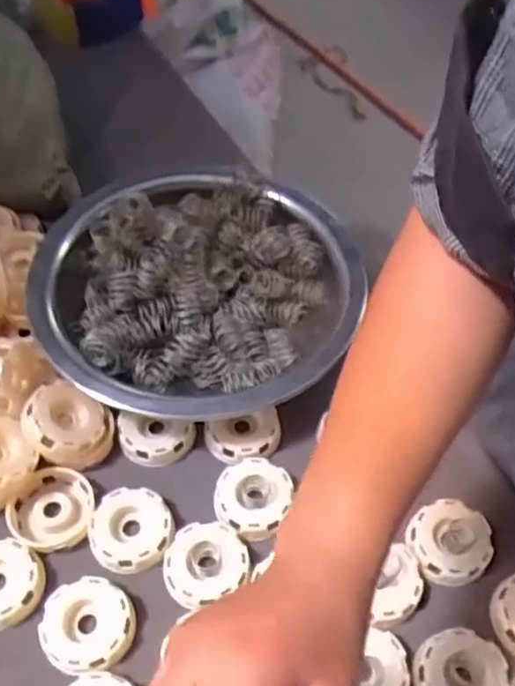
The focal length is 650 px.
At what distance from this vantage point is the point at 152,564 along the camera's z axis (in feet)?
1.694

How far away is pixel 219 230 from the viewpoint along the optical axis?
2.137 feet

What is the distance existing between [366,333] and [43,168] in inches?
20.38

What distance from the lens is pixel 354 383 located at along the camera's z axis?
1.060 ft

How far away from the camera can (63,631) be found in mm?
470

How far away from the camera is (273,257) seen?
2.175 ft

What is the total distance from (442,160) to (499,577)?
368mm

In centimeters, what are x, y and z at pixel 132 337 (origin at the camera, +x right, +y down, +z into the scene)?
(-11.3, -0.5, 59.7)

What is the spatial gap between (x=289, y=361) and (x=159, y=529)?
0.193m

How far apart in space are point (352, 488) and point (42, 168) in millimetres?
569

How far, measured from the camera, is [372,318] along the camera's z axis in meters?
0.336

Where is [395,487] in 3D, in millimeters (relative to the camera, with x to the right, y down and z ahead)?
(62, 65, 289)

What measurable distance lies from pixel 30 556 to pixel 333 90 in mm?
2269

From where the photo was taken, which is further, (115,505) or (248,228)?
(248,228)

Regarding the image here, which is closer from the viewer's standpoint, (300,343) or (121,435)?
(121,435)

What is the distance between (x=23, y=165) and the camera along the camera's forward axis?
71.1 cm

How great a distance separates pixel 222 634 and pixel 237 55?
2.080 metres

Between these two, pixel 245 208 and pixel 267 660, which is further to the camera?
pixel 245 208

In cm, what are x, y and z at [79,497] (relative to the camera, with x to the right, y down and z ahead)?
(-15.0, 13.1, 55.0)

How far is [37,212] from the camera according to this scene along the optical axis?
74.1cm

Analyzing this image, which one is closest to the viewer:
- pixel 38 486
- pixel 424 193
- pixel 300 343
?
pixel 424 193

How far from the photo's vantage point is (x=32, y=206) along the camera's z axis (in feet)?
2.418

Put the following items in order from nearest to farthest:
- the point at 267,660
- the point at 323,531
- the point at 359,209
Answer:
1. the point at 267,660
2. the point at 323,531
3. the point at 359,209
